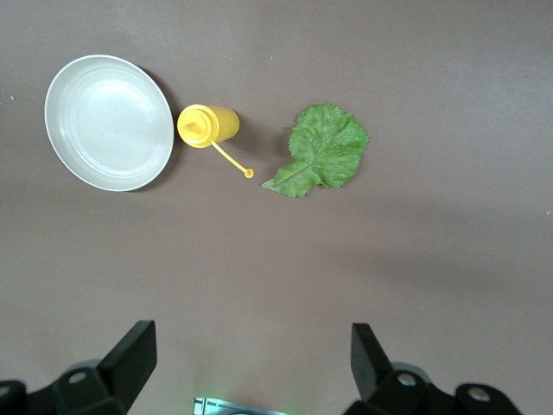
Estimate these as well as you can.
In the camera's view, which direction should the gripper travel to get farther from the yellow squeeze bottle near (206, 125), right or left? right
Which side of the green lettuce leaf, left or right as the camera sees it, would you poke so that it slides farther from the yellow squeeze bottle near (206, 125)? left
